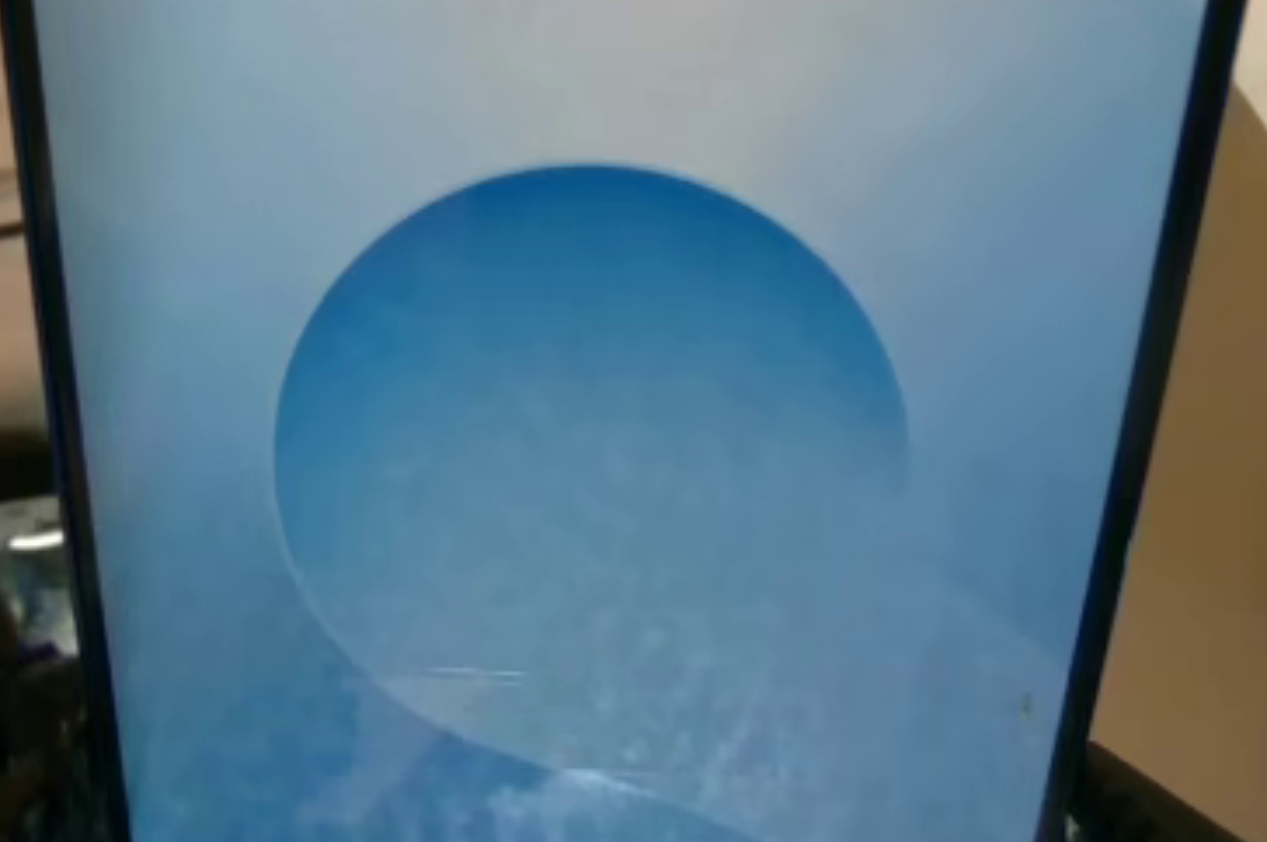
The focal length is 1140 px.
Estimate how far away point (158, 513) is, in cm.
8.2
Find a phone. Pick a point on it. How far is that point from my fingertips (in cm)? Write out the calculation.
Where the fingertips would meet: pixel (572, 801), depth ≈ 9.5 cm
Phone: pixel (624, 109), depth ≈ 7.0 cm
Ahead = object depth − fingertip depth = 7.0 − 9.5 = -2.5 cm
Right of the fingertips ≈ 0.4 cm
Down from the fingertips ≈ -5.2 cm
Distance = √(ahead² + right² + down²) = √((-2.5)² + 0.4² + (-5.2)²) = 5.8 cm
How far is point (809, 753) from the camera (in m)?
0.085
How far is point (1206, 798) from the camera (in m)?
0.846
